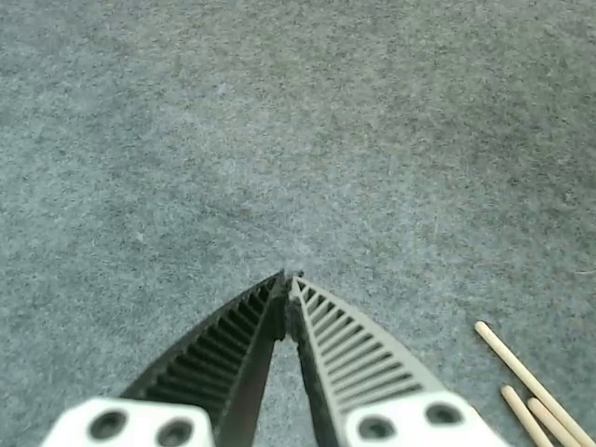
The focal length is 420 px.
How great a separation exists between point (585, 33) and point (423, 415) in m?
0.33

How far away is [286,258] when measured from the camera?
0.722 feet

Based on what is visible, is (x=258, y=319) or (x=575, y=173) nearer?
(x=258, y=319)

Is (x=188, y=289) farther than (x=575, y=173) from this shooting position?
No

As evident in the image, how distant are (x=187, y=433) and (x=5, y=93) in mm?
288

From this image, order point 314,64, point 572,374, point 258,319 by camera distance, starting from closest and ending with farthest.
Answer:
1. point 258,319
2. point 572,374
3. point 314,64

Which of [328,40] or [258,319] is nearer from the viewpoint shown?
[258,319]

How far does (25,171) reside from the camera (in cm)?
24.4

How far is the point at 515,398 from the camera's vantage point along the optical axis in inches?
7.44

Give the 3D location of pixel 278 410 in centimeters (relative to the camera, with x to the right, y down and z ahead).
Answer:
(-0.8, 8.4, 19.0)

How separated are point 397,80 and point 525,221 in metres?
0.12

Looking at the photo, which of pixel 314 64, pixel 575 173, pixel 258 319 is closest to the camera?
pixel 258 319

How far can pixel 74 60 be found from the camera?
28.2cm

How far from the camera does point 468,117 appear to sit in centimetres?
25.9

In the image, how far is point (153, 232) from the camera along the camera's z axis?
22.7cm

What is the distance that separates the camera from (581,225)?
0.23 meters

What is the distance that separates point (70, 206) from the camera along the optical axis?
235 millimetres

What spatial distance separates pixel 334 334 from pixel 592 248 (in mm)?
192

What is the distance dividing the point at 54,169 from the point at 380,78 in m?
0.21

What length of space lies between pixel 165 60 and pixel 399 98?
0.16 meters

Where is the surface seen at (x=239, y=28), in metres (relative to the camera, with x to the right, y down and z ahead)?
(-0.040, -0.135, 0.294)

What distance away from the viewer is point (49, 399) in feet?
0.63

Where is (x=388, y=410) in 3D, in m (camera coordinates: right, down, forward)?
(0.016, 0.032, 0.073)
